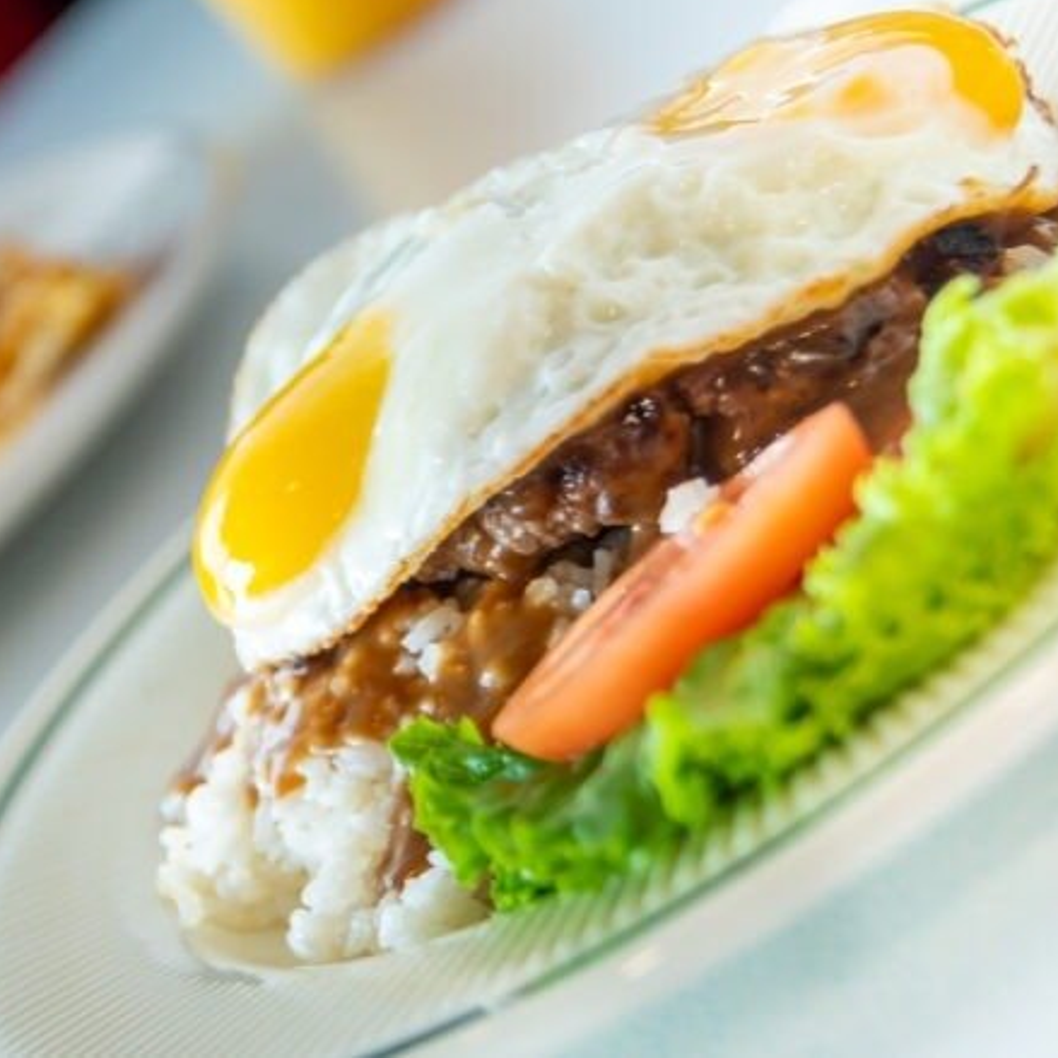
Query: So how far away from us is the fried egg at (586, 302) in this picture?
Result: 0.448 m
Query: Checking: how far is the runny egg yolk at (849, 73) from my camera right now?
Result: 0.452 m
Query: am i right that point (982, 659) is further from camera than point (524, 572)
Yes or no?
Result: no
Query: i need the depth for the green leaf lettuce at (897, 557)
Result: 0.374 m
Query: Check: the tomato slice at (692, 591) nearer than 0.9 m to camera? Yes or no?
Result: yes
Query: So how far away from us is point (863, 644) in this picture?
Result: 0.373 m
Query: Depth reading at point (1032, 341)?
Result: 0.382 m
